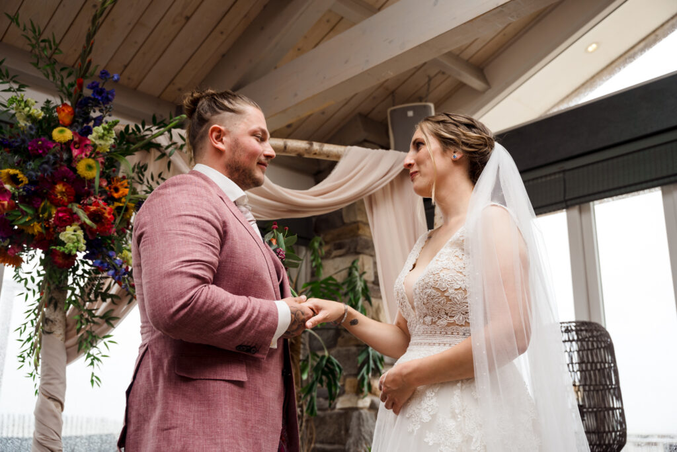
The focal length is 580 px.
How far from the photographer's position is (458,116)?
6.78 feet

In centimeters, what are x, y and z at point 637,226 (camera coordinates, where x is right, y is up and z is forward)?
(206, 0, 403)

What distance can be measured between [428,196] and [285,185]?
11.4ft

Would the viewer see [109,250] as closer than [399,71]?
Yes

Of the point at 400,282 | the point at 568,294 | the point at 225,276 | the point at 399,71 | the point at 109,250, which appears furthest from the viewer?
the point at 568,294

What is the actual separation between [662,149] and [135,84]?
3703mm

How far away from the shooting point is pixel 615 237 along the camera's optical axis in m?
4.13

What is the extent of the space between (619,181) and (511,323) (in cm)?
281

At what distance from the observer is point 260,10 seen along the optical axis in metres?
4.10

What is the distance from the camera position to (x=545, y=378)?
1619 mm

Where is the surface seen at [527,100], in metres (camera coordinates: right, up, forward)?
(1.58, 1.05, 4.88)

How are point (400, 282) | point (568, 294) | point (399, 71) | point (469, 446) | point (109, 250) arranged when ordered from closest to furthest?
point (469, 446)
point (400, 282)
point (109, 250)
point (399, 71)
point (568, 294)

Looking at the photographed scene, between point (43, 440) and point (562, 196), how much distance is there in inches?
141

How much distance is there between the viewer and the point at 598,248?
4203 millimetres

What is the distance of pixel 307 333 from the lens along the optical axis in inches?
200

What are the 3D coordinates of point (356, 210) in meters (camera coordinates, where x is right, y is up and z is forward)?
(0.16, 0.14, 5.14)

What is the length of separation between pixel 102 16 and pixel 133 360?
2389 millimetres

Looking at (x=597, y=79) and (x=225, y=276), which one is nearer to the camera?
(x=225, y=276)

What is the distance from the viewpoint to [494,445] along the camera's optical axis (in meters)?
1.52

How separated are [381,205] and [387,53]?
1037 mm

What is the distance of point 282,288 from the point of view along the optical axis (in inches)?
61.9

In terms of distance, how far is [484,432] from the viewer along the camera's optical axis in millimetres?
1549
